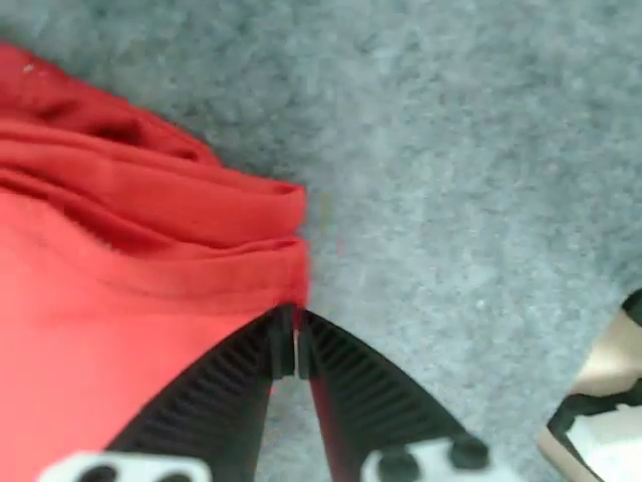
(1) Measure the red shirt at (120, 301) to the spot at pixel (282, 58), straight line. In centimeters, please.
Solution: 8.4
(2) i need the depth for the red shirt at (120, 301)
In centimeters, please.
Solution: 13.5
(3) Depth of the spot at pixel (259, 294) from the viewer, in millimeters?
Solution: 137
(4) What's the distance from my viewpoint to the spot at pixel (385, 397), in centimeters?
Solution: 9.3
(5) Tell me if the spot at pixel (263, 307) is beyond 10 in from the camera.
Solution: no
